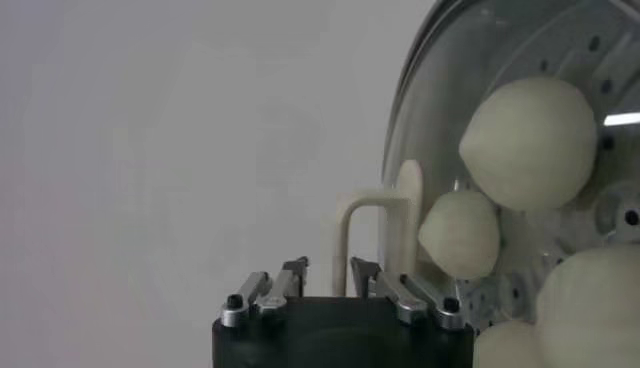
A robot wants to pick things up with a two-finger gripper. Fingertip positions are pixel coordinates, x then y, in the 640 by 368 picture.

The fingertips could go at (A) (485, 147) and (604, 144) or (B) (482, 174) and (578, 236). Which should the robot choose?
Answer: A

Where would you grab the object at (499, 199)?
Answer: [[515, 219], [528, 67]]

